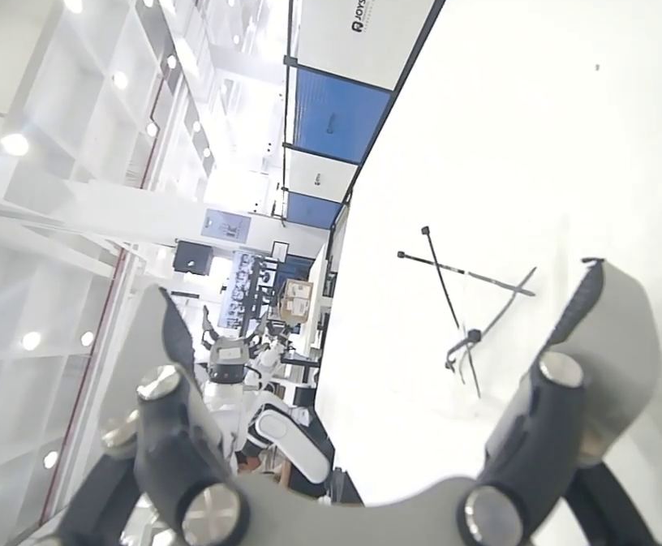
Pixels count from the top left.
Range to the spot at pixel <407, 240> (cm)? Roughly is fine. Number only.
40
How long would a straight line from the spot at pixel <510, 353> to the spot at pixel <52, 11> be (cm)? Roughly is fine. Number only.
437
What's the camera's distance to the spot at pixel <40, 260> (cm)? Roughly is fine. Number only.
411
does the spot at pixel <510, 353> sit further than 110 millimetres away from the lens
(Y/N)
Y
